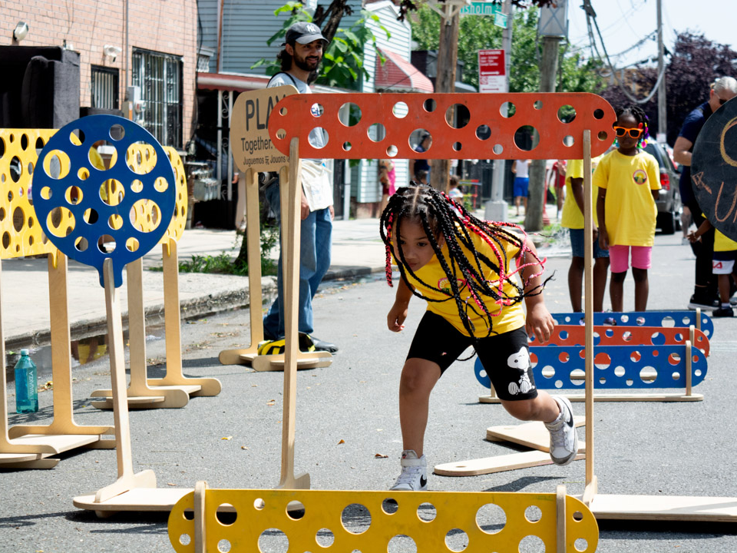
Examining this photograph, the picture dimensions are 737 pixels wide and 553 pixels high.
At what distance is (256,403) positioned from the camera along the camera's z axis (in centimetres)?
577

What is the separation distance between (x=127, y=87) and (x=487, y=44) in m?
32.7

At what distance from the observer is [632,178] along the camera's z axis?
760 centimetres

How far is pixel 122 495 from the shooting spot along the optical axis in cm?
382

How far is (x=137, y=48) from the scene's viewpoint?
16388 millimetres

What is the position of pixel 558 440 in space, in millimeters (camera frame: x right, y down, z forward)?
(804, 694, 3951)

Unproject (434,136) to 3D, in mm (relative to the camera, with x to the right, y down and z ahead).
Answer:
(262, -553, 3693)

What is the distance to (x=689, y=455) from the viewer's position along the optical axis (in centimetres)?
463

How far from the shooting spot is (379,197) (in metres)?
25.7

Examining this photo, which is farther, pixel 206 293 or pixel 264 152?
pixel 206 293

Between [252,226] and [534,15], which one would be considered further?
[534,15]

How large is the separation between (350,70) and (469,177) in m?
21.1

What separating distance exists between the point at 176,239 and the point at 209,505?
3.08m

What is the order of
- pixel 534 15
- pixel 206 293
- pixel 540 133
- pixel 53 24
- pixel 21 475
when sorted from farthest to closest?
pixel 534 15 → pixel 53 24 → pixel 206 293 → pixel 21 475 → pixel 540 133

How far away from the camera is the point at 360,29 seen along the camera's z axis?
17756mm

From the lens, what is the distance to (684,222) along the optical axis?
13.1 meters

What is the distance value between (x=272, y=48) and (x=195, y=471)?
20127 mm

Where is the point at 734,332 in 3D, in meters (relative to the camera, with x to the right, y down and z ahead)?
(3.23, 0.49, 8.22)

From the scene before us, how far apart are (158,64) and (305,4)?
5.88m

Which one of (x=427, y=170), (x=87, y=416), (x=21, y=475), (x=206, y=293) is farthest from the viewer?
(x=427, y=170)

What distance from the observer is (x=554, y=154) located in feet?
11.9

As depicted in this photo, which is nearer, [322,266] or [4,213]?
[4,213]

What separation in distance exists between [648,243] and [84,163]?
5098mm
